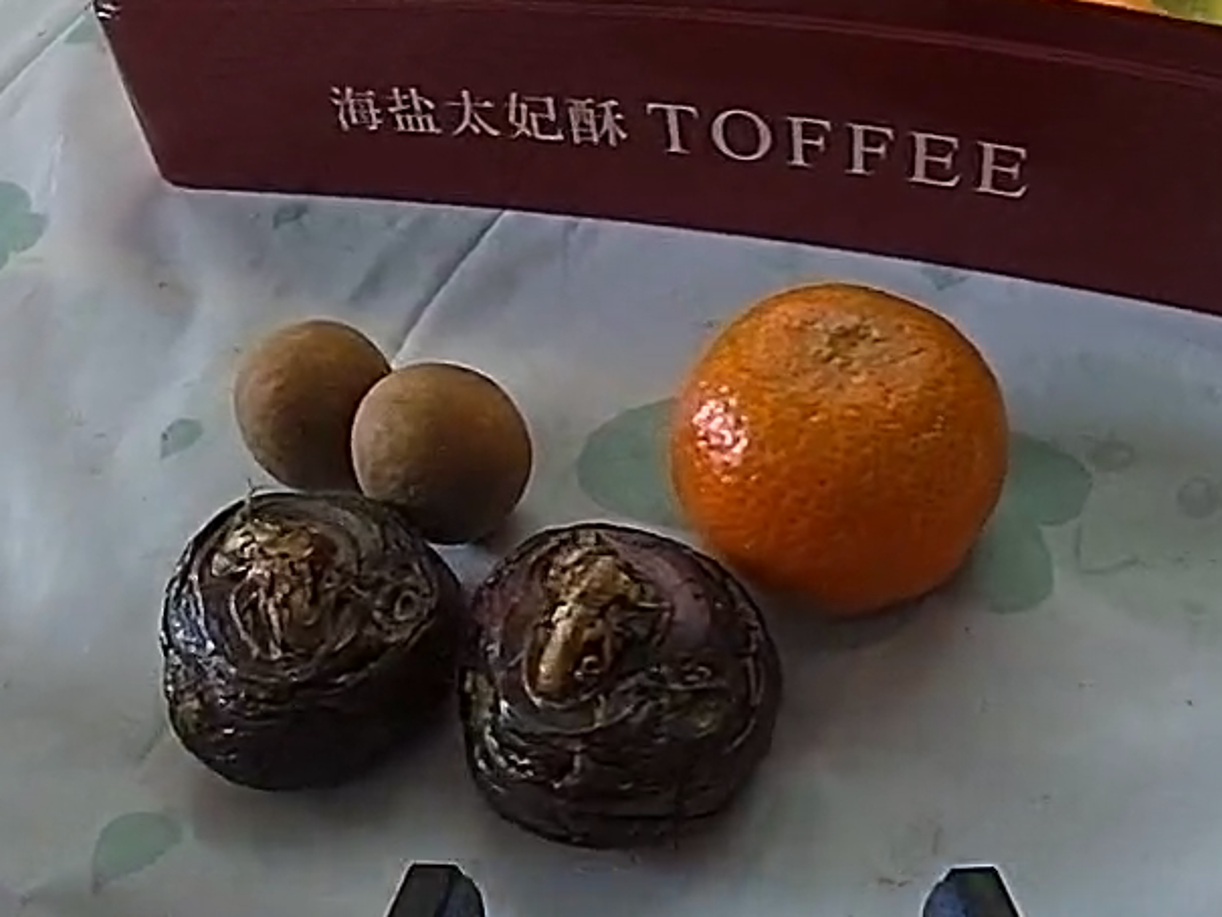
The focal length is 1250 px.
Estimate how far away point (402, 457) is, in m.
0.155
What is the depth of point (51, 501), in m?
0.184
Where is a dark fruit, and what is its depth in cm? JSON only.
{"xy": [623, 673], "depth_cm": 13.2}
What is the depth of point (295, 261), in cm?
21.4
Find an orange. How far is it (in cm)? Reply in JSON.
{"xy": [835, 445], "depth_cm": 13.9}
